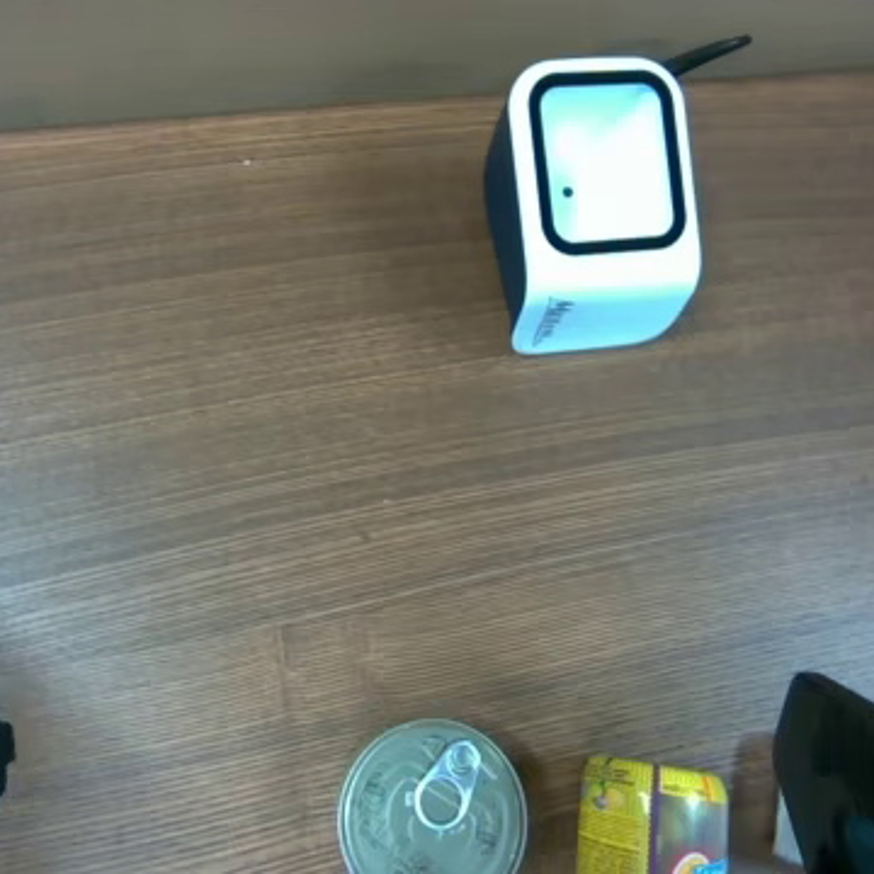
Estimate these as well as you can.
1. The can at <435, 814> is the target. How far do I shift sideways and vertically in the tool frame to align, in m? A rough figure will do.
right 0.02 metres, down 0.20 metres
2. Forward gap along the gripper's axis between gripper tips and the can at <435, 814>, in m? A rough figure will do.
approx. 0.14 metres
